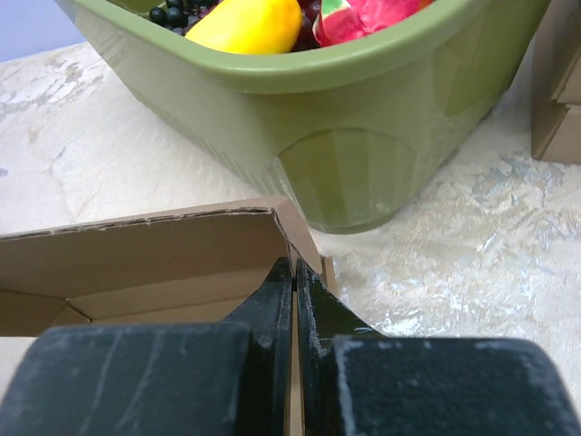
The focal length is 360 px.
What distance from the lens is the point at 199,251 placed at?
17.5 cm

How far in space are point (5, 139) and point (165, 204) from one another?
0.278 m

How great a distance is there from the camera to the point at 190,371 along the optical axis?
3.1 centimetres

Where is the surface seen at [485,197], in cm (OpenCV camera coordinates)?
(14.1, -1.9, 26.7)

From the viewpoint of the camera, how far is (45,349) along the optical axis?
0.033 m

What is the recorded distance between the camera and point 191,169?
34.4cm

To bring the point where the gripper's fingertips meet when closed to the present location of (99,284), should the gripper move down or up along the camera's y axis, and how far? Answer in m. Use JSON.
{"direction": "down", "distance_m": 0.021}

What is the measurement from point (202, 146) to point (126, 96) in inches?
6.90

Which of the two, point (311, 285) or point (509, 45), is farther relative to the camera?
point (509, 45)

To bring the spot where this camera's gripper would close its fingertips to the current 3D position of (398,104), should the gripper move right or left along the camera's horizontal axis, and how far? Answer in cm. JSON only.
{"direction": "right", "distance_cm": 4.5}

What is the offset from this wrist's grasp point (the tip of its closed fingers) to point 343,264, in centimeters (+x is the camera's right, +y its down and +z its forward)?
(3.5, 1.2, 11.3)

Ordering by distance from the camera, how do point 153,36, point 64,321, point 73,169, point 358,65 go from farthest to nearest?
point 73,169
point 64,321
point 153,36
point 358,65

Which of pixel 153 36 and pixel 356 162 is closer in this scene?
pixel 153 36

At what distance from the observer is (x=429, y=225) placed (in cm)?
26.4

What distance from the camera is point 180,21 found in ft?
1.205

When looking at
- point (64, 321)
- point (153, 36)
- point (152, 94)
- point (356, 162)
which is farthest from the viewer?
point (152, 94)

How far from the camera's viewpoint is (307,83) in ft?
0.409

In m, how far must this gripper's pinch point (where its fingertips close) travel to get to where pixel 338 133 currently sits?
0.062

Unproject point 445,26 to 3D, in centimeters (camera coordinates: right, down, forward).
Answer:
(5.0, -6.7, 12.1)

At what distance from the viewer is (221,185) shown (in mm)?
325

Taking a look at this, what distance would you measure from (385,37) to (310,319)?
0.310 ft

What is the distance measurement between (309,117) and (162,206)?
0.222 meters

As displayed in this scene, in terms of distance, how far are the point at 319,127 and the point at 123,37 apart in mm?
142

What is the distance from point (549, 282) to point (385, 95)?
6.93 inches

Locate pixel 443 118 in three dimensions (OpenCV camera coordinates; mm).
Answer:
(80, -57, 194)

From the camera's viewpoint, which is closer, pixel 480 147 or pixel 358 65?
pixel 358 65

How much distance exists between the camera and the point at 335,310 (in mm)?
90
